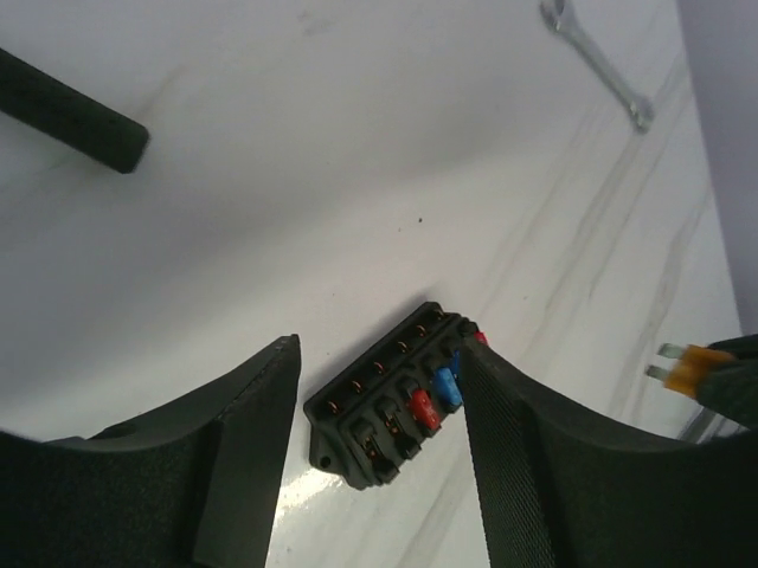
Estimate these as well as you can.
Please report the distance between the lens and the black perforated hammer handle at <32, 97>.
Approx. 0.149m.
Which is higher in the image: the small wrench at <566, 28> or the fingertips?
The small wrench at <566, 28>.
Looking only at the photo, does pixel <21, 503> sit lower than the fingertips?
Yes.
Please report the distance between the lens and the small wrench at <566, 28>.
Approx. 0.359m.
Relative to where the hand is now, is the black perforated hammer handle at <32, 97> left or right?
Left.
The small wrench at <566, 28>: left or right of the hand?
Right.
